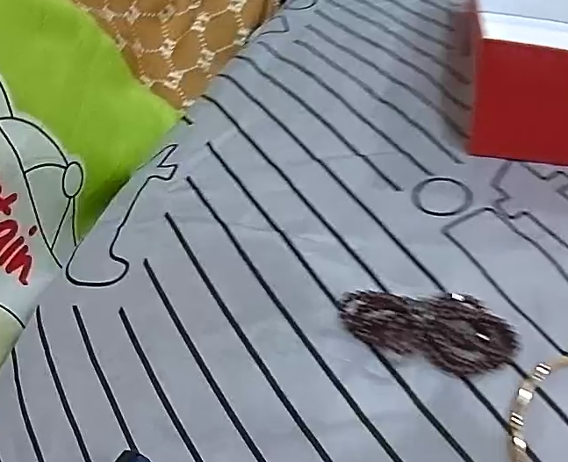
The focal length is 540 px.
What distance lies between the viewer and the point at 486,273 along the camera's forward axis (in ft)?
0.675

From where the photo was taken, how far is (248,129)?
0.940 ft

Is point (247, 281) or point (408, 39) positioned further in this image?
point (408, 39)

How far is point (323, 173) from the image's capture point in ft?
0.837

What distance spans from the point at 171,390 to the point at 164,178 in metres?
0.116

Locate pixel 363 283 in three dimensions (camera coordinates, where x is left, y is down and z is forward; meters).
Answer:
(-0.031, 0.020, 0.211)

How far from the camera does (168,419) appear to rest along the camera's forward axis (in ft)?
0.602

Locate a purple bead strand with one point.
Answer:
(430, 329)

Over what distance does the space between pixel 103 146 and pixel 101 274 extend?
0.091 m

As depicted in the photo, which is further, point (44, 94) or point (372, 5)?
point (372, 5)

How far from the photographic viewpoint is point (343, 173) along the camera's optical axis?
0.254 metres

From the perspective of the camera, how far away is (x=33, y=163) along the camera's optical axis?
0.796 ft

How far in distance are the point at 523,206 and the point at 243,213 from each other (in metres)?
0.127

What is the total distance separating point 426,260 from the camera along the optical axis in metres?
0.214

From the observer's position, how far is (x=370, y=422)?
0.568ft

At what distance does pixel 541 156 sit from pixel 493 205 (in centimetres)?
4.3

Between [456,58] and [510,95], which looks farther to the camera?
[456,58]

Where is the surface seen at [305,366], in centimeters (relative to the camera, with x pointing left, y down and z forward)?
(-0.7, 4.9, 19.0)
